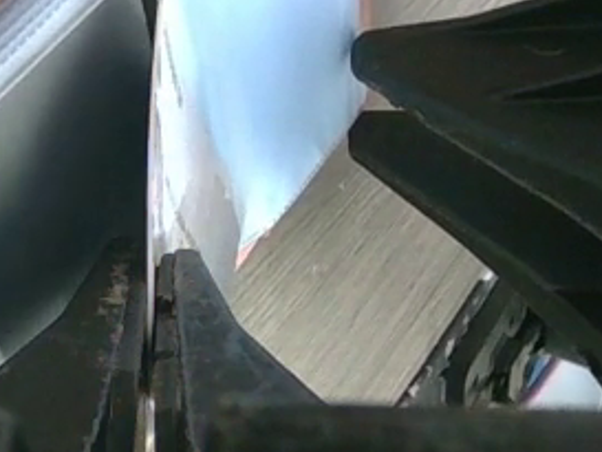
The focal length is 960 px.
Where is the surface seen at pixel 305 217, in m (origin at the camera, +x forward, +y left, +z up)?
(0.250, 0.000, 0.003)

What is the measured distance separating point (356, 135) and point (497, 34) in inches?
1.82

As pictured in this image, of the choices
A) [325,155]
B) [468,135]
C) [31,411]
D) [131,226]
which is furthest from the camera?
[325,155]

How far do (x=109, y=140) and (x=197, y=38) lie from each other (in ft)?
0.13

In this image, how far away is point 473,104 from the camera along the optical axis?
20.9 centimetres

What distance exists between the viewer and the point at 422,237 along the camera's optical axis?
33.7 centimetres

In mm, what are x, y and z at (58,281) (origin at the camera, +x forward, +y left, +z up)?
(139, 36, -8)

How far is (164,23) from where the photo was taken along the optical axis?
6.15 inches

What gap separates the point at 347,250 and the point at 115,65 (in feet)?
0.50

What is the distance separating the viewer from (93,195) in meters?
0.14

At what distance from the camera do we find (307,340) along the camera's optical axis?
277 mm

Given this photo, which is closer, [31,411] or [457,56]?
[31,411]

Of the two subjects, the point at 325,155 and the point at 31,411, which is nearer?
the point at 31,411

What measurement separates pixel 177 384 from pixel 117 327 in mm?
17

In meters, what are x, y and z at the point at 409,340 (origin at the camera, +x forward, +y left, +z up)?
(0.358, -0.037, -0.041)

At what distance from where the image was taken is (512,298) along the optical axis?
1.422 feet

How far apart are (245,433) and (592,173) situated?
0.17 meters

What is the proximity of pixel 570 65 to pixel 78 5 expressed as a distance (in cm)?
12.1

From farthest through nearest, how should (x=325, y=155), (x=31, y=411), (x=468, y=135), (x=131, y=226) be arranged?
(x=325, y=155) → (x=468, y=135) → (x=131, y=226) → (x=31, y=411)

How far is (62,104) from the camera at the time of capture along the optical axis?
0.13 metres

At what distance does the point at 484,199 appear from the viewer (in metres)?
0.24

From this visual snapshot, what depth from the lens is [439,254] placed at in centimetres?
36.0
